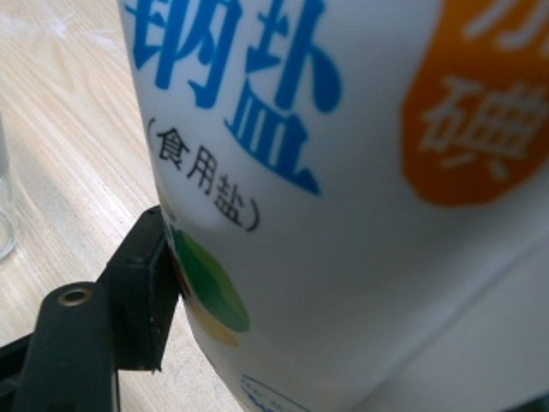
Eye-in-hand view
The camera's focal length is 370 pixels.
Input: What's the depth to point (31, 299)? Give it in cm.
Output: Estimated at 18.9 cm.
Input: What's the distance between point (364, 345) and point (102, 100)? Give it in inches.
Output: About 12.1 in.
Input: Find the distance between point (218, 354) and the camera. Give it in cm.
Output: Depth: 8.4 cm.
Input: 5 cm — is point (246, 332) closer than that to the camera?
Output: no
